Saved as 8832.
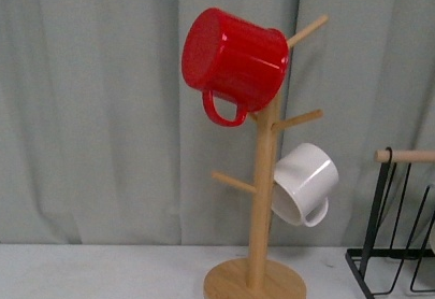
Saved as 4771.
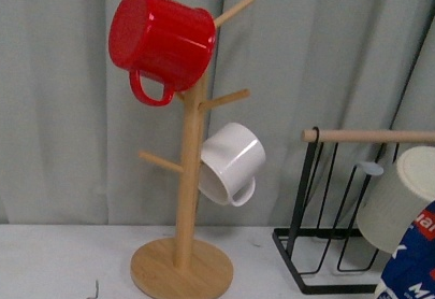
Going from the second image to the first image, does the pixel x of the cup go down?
No.
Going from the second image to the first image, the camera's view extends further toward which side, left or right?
Left.
